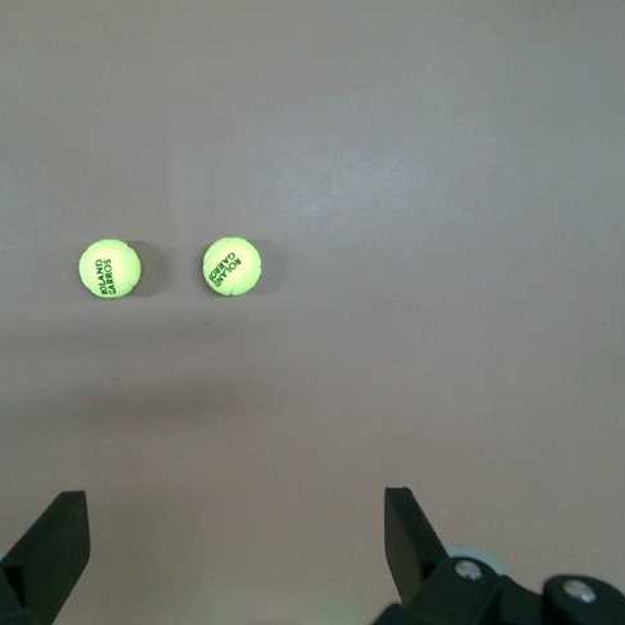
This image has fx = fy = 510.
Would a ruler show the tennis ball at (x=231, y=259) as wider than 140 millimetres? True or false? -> false
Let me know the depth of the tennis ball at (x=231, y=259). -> 56.5 centimetres or so.
